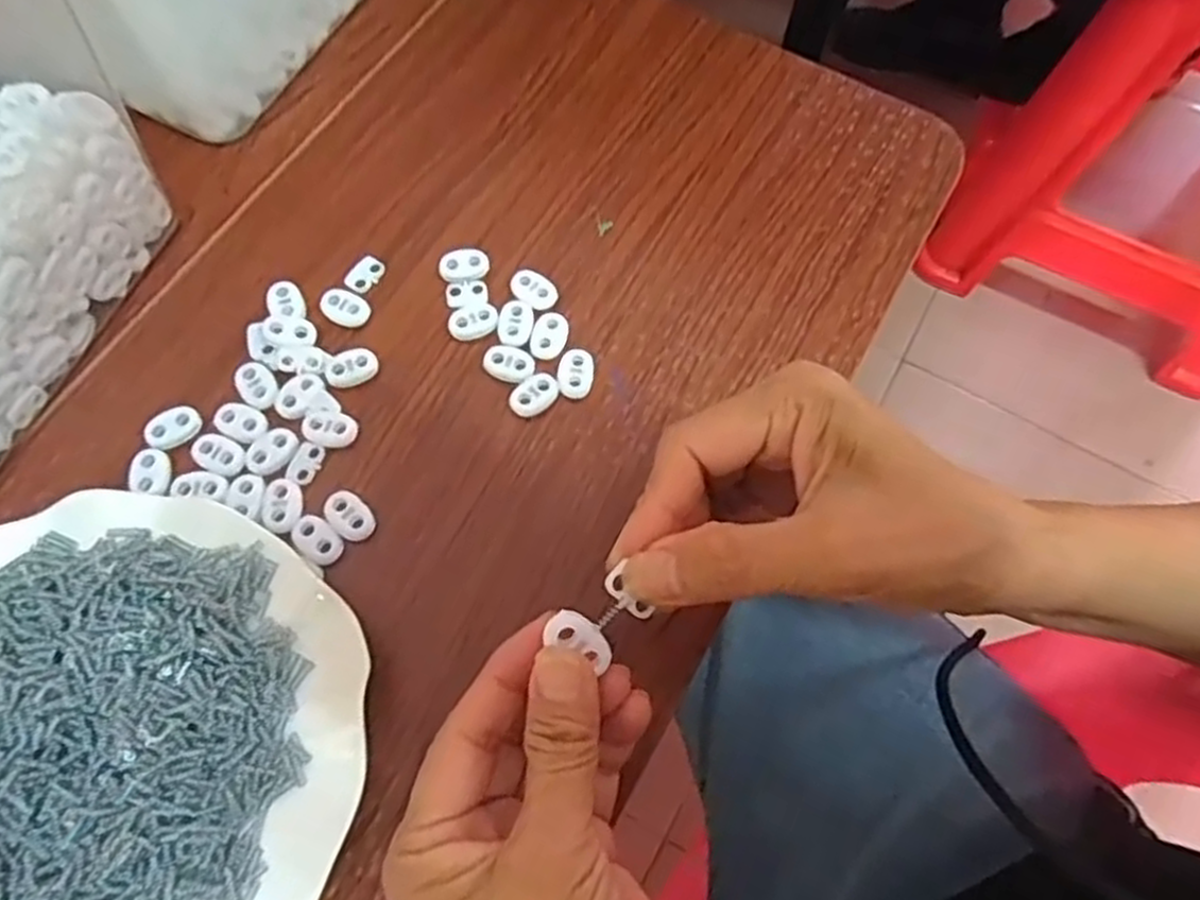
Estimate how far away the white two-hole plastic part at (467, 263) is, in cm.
37.9
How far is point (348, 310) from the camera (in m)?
0.37
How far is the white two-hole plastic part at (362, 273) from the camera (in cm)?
37.9
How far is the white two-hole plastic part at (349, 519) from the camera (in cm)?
33.1
